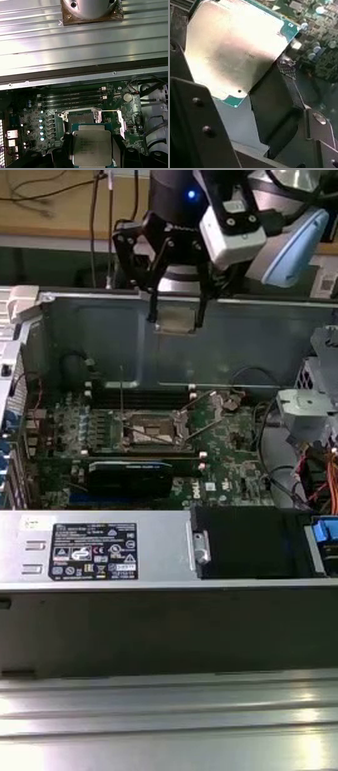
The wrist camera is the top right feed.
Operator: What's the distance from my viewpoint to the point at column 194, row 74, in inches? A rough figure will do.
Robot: Maybe 6 inches.
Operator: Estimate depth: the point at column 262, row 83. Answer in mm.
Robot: Its depth is about 154 millimetres.
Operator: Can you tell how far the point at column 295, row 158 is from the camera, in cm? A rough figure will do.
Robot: It's about 11 centimetres away.
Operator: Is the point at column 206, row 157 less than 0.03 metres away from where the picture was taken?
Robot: no
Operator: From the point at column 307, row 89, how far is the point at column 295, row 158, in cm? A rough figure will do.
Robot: Best guess: 25 centimetres.
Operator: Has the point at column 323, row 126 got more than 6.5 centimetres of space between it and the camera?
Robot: yes
